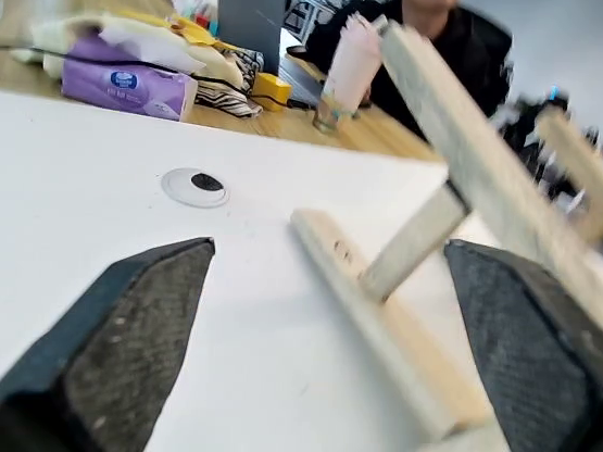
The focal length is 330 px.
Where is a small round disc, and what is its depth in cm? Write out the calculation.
Position in the image: (191, 186)
Endpoints: (164, 175), (226, 201)
Apparent span = sqrt((226 - 164)**2 + (201 - 175)**2) = 67 px
Physical span ~ 6.1 cm
Depth = focal length * physical span / apparent span = 330 * 6.1 / 67 = 30.0 cm
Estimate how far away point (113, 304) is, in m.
0.06
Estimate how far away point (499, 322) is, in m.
0.07
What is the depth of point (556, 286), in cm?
6.4
